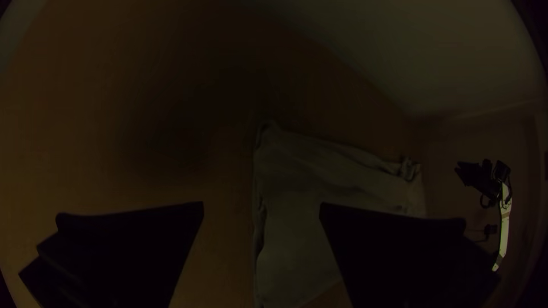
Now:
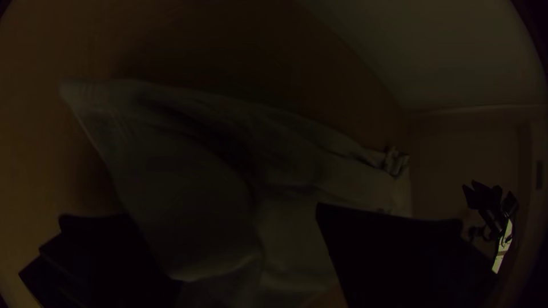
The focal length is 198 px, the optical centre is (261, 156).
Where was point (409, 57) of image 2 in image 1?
[412, 83]
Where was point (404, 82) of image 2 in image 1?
[411, 103]
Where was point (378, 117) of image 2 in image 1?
[390, 138]
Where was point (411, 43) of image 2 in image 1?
[413, 73]
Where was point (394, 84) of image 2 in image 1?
[403, 105]
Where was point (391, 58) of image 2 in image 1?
[399, 86]
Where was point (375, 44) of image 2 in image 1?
[385, 77]
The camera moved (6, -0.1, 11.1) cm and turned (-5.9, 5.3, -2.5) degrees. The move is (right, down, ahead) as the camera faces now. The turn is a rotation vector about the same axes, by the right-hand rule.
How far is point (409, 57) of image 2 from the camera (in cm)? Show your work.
Same point in image 1: (412, 83)
Lens distortion: too large to triangulate
Depth ≈ 34.7 cm
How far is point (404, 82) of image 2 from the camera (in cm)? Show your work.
Same point in image 1: (411, 103)
Lens distortion: too large to triangulate
Depth ≈ 47.6 cm
